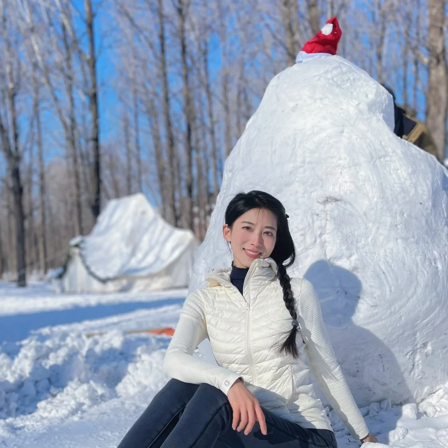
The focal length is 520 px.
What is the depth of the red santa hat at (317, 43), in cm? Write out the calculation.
Endpoints: (296, 62), (338, 20)
Physical size: about 33.5 cm
Apparent size = sqrt((338 - 296)^2 + (62 - 20)^2) = 59 px
Depth = focal length * physical size / apparent size = 520 * 33.5 / 59 = 295.3 cm
